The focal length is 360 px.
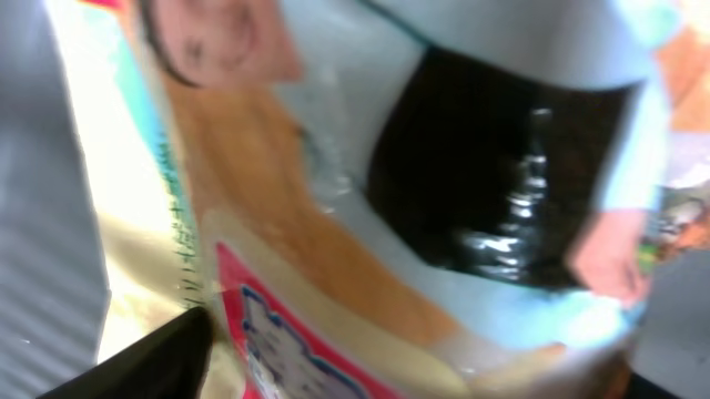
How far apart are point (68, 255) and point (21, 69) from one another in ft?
0.18

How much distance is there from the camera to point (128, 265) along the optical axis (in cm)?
10.7

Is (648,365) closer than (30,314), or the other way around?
(648,365)

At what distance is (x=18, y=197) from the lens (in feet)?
0.34

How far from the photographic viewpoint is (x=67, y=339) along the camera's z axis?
0.12 meters

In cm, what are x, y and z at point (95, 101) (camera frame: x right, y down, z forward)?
(-6.6, -2.5, 9.1)

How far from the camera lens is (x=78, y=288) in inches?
4.57

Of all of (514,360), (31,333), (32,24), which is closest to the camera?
(514,360)

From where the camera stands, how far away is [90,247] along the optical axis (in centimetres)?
10.9

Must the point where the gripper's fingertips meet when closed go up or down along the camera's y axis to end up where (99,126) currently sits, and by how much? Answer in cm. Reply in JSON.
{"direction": "up", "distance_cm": 5.3}

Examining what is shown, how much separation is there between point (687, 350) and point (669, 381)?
0.01 m

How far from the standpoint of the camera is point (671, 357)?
95mm

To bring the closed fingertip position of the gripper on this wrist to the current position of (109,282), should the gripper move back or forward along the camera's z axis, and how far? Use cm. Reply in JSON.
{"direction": "forward", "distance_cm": 1.8}

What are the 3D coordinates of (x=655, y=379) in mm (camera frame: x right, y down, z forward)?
(82, 49, 98)

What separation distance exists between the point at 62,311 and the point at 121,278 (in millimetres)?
32

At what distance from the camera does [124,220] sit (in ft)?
0.33

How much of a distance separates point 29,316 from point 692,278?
0.20m

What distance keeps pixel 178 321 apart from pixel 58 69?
0.07 m

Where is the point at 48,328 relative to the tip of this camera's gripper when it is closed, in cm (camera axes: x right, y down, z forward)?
(-10.7, 1.1, 2.9)

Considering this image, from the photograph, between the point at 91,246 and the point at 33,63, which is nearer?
the point at 33,63

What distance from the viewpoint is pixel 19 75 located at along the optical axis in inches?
3.52

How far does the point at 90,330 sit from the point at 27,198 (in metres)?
0.05

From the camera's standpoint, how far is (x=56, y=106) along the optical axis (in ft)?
0.30

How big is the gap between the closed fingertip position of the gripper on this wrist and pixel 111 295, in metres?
0.08

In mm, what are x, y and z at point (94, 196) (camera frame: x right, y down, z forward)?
(-75, -1, 102)

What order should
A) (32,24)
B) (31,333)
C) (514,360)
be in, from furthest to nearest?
(31,333)
(32,24)
(514,360)
